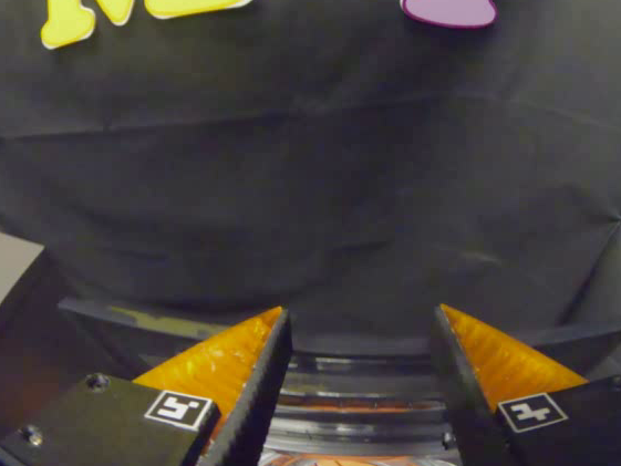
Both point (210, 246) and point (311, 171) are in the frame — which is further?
point (210, 246)

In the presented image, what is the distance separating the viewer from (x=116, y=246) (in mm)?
742

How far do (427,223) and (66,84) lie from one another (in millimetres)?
724

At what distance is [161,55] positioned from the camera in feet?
1.390

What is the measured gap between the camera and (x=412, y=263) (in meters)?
0.754

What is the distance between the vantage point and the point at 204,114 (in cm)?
50.5

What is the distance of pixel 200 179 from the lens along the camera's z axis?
1.982 ft

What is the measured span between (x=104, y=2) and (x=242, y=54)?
0.237 metres

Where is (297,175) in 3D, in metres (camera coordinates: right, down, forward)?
(-0.024, -0.110, 0.602)

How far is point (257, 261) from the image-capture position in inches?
30.08

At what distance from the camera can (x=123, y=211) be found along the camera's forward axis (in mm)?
665

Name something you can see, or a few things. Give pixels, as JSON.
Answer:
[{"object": "washing machine", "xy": [360, 375]}]

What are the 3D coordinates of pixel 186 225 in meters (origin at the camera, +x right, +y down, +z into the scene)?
(-0.244, -0.011, 0.686)

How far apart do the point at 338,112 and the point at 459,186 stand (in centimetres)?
27.5

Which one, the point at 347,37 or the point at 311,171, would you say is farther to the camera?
the point at 311,171

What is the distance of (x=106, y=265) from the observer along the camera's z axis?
79.4 cm

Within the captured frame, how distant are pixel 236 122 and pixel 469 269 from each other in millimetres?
575

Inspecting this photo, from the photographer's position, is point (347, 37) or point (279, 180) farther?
point (279, 180)
